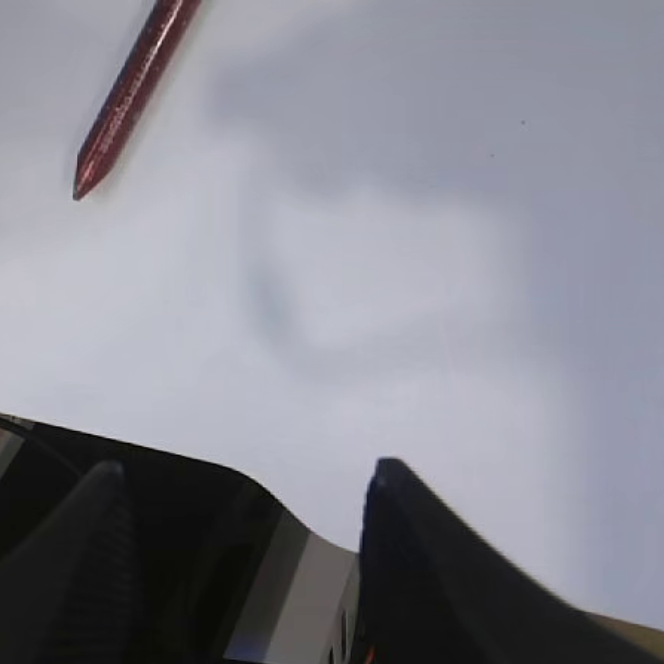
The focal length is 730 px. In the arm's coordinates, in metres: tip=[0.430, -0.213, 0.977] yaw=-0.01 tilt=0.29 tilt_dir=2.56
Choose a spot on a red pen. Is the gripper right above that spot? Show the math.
Red pen: at (165, 25)
Where the gripper would land: (343, 272)
Offset right in the image: about -0.071 m
Offset up in the image: about 0.093 m
Image right, in the arm's axes = (cos(yaw), sin(yaw)) = (cos(-0.01), sin(-0.01)) = (1.000, -0.010)
Image up, in the arm's axes = (-sin(yaw), cos(yaw)) = (0.010, 1.000)
Move = offset right * image right + offset up * image up = -0.071 * (1.000, -0.010) + 0.093 * (0.010, 1.000) = (-0.070, 0.094) m
New position = tip + move = (0.430, -0.213) + (-0.070, 0.094) = (0.360, -0.119) m
Length of the move = sqrt((-0.070)^2 + 0.094^2) = 0.117 m
Lined up (within 0.02 m)? 0.117 >= 0.02, so no
